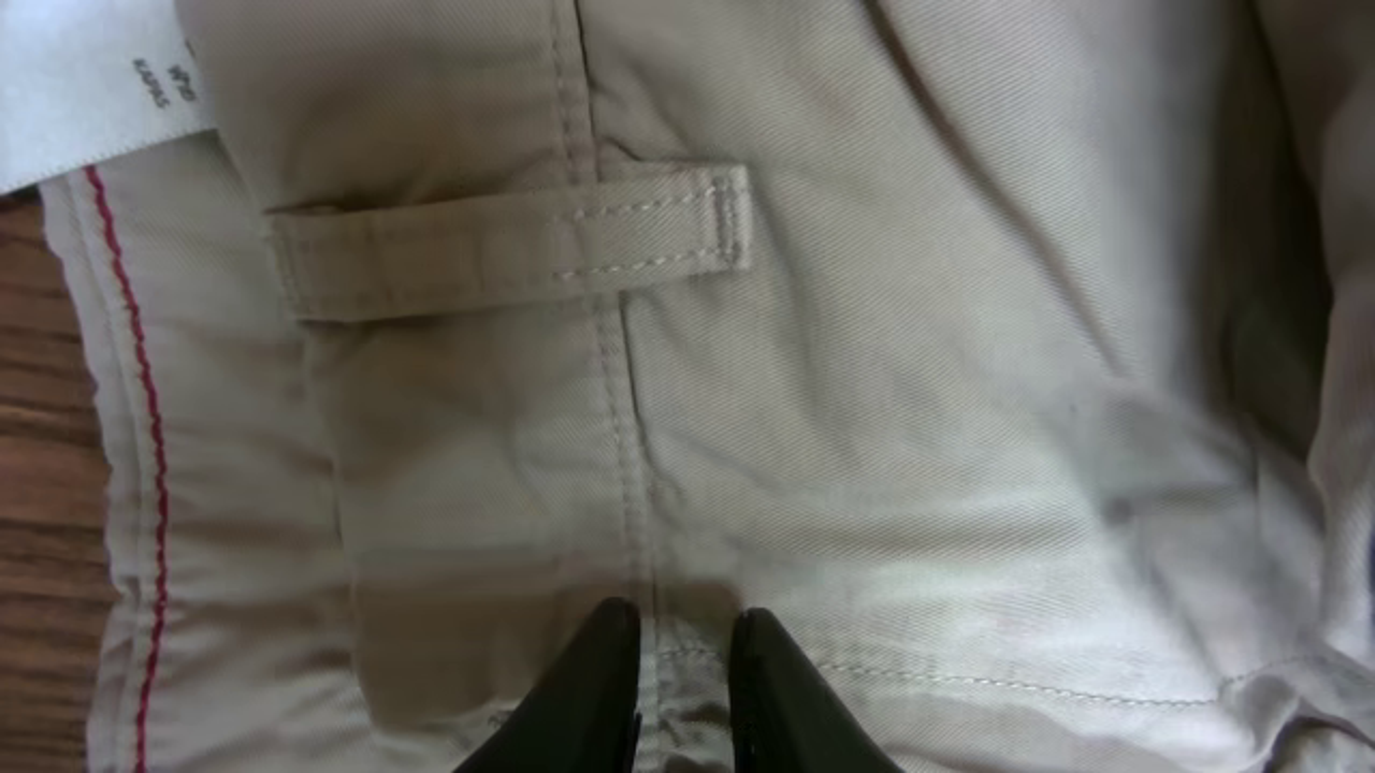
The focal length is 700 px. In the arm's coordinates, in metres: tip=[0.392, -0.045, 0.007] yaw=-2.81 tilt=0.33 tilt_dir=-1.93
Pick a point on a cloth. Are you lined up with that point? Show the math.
Cloth: pixel (710, 308)
Going straight down, the gripper lands at: (679, 626)
Gap right in the picture ≈ 0.004 m
Gap up in the picture ≈ 0.044 m
Picture right, in the arm's axes = (cos(yaw), sin(yaw)) = (cos(-2.81), sin(-2.81)) = (-0.946, -0.326)
Picture up, in the arm's axes = (-sin(yaw), cos(yaw)) = (0.326, -0.946)
Move = gap right · picture right + gap up · picture up = 0.004 · (-0.946, -0.326) + 0.044 · (0.326, -0.946) = (0.011, -0.043) m
Target = tip + move = (0.392, -0.045) + (0.011, -0.043) = (0.403, -0.088) m
Length of the move = √(0.011² + (-0.043)²) = 0.044 m
Lined up (within 0.02 m)? 0.044 ≥ 0.02, so no
